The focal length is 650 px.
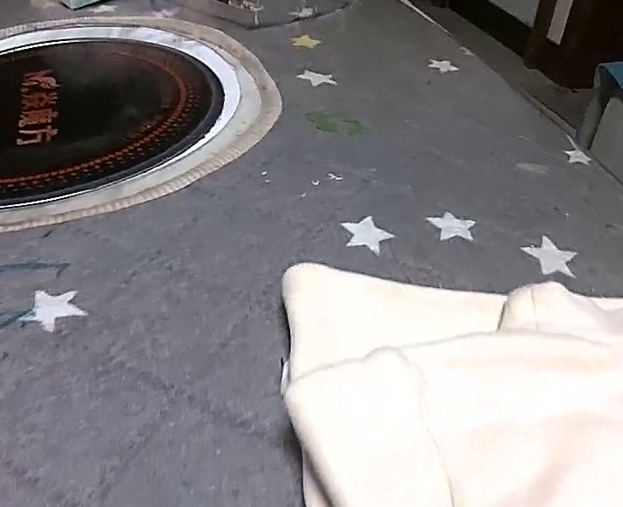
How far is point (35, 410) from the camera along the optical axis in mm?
204

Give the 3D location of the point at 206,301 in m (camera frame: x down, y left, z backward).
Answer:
(0.019, 0.041, -0.254)

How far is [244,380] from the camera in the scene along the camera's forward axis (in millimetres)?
225

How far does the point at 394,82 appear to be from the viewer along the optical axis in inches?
17.67

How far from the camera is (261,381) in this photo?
22.6 centimetres

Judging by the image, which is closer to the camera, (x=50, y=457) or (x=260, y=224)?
(x=50, y=457)

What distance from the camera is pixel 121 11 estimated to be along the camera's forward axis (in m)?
0.527

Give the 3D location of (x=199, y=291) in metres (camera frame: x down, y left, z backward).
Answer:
(0.015, 0.045, -0.259)

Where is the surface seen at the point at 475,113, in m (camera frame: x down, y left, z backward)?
(-0.098, -0.110, -0.427)

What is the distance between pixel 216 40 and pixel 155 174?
0.200 meters

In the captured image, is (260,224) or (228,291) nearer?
(228,291)

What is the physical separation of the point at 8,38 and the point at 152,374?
0.397 metres

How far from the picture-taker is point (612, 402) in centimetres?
20.9

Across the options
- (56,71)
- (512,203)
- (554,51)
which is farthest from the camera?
(554,51)

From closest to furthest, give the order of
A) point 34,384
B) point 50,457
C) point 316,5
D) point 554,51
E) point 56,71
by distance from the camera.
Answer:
1. point 50,457
2. point 34,384
3. point 56,71
4. point 316,5
5. point 554,51

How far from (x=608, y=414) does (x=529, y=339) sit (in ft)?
0.131

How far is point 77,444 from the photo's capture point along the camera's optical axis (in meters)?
0.195

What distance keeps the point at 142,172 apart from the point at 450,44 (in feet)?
1.064

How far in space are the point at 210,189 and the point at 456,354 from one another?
15.8 centimetres

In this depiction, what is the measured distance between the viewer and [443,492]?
0.167m

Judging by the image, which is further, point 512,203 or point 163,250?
point 512,203

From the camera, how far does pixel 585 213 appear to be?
0.345 metres

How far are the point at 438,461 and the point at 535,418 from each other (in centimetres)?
4.3
